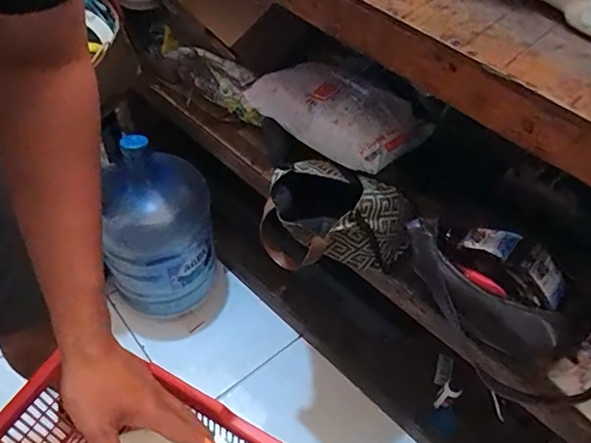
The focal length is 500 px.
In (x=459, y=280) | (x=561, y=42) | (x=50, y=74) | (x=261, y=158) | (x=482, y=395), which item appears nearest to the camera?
(x=50, y=74)

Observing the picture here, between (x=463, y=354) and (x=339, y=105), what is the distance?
0.457 metres

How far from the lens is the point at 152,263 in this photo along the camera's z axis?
1080 mm

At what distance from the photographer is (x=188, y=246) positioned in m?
1.147

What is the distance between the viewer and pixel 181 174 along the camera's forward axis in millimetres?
1119

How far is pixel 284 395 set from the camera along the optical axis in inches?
46.66

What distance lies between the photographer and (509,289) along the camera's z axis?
68.1cm

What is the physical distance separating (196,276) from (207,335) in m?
0.157

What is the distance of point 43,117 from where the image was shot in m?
0.374

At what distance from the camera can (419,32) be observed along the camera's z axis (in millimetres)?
546

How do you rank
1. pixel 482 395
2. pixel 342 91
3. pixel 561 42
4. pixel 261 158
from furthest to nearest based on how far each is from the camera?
pixel 482 395 > pixel 261 158 > pixel 342 91 > pixel 561 42

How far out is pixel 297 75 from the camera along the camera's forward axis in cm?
91.0

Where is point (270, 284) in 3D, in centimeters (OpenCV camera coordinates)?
(-6.5, 16.4, 131.5)

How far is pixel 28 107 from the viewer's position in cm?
37.0

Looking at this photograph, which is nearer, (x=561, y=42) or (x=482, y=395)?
(x=561, y=42)

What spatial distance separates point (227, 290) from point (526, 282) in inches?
33.10

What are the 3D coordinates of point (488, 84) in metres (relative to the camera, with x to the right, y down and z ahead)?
(0.198, -0.141, 0.520)

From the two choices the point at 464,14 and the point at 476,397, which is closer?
the point at 464,14

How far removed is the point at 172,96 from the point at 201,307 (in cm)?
56.2

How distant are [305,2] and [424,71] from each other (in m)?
0.187

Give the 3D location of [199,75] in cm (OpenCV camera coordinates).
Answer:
(-19.1, -29.0, 100.5)

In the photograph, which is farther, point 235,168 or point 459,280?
point 235,168

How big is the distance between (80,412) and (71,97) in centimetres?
25.2
